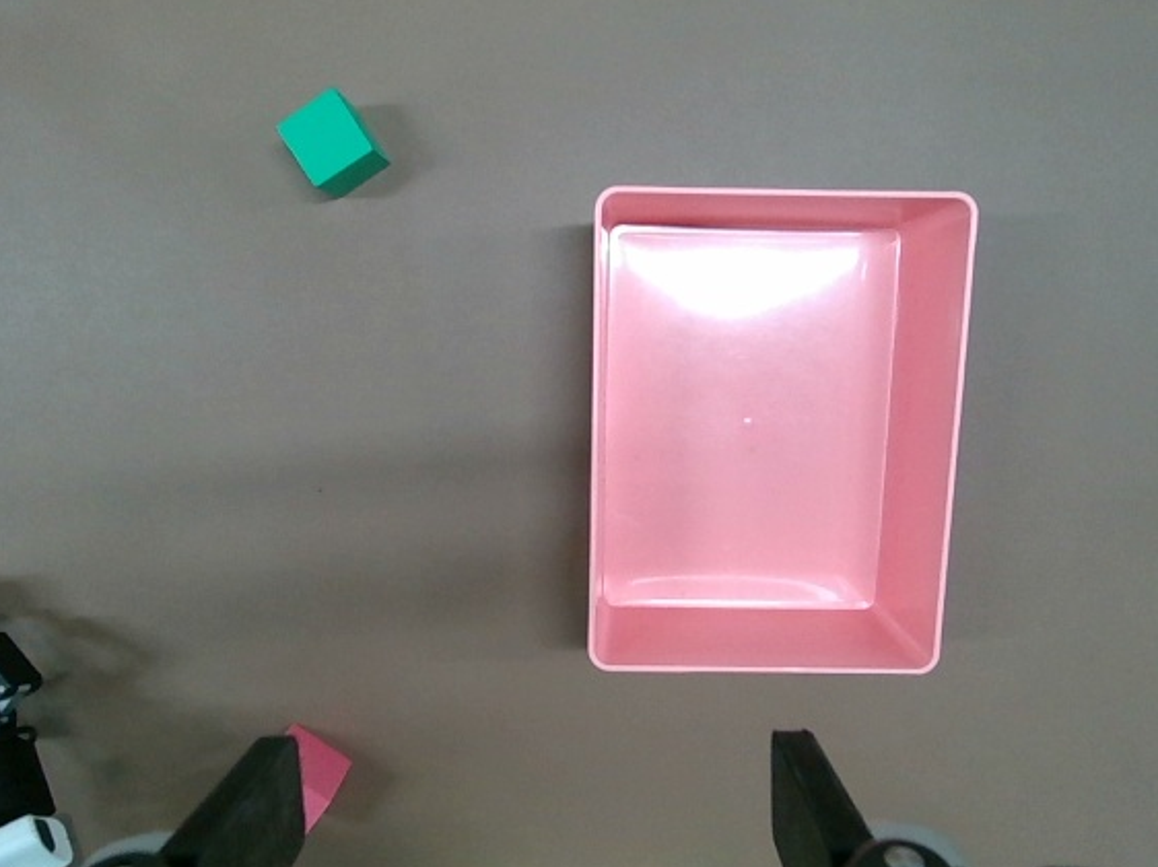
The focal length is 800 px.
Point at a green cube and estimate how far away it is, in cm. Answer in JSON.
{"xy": [334, 151], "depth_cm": 54.1}
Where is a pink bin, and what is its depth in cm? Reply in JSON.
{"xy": [779, 328], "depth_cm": 60.8}
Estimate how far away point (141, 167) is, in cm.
59.2
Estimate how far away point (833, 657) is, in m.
0.566
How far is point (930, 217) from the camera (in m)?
0.544
